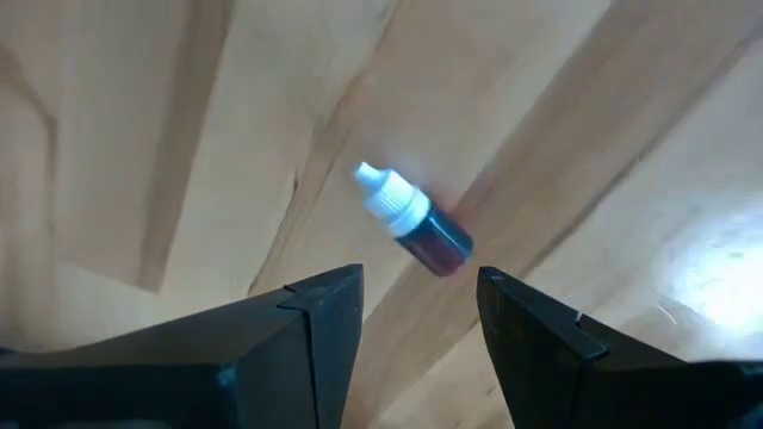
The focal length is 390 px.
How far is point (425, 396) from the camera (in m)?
0.211
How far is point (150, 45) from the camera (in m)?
0.112
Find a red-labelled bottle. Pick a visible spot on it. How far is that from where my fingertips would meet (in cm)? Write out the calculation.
Where the fingertips would meet: pixel (425, 284), depth ≈ 10.9 cm
Red-labelled bottle: pixel (422, 228), depth ≈ 12.3 cm
Ahead = object depth - fingertip depth = 12.3 - 10.9 = 1.4 cm
Right of the fingertips ≈ 0.0 cm
Down from the fingertips ≈ -1.5 cm
Total distance = √(ahead² + right² + down²) = √(1.4² + 0.0² + (-1.5)²) = 2.1 cm
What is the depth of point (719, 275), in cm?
15.1
